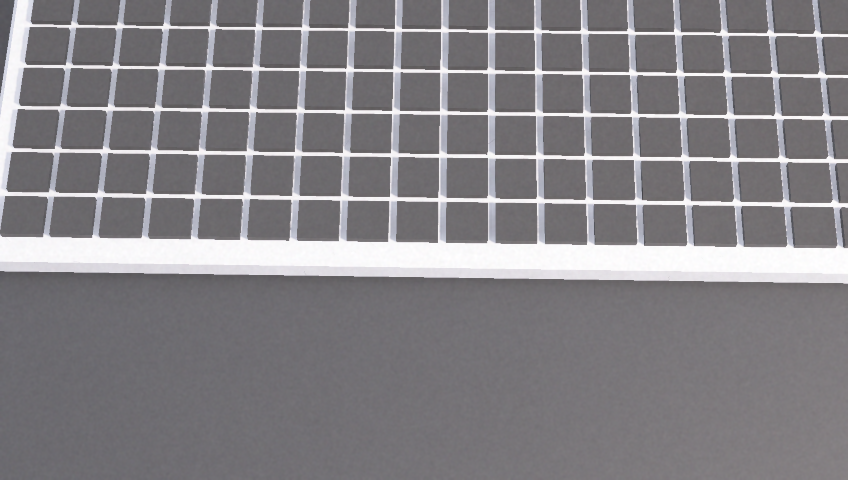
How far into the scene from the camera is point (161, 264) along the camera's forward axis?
1.816 ft

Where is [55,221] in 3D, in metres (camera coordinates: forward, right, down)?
(0.555, -0.142, -0.007)

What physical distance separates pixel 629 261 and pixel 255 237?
0.469ft

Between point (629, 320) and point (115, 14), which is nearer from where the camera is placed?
point (629, 320)

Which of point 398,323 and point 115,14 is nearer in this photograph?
point 398,323

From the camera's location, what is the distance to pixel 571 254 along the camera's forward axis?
55.1 cm

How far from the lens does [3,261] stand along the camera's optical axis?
55.4 centimetres

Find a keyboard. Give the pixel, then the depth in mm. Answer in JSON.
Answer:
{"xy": [428, 138], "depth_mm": 568}

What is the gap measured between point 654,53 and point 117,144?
0.713 ft

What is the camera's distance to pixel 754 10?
0.590 metres

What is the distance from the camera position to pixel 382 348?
0.551 m

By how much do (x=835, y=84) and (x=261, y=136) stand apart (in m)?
0.230

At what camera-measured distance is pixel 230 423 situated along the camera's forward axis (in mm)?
540

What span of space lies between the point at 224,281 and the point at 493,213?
108 millimetres

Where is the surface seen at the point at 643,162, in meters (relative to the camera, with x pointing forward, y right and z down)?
(0.563, 0.086, -0.030)

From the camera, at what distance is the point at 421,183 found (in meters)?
0.560

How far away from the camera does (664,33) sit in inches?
23.20
